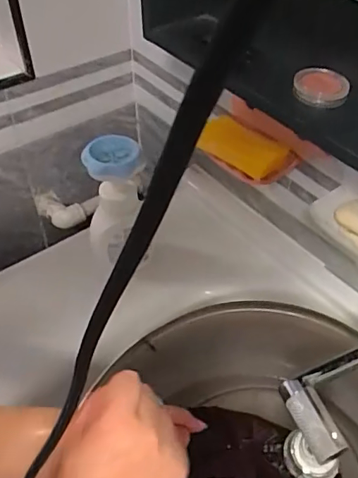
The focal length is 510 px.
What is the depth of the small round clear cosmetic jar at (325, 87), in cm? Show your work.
Edge pixels: (292, 87), (350, 87)
Real span ≈ 5.9 cm
Span in pixels = 350 - 292 = 58 px
Depth = focal length × real span / span in pixels = 510 × 5.9 / 58 = 51.9 cm
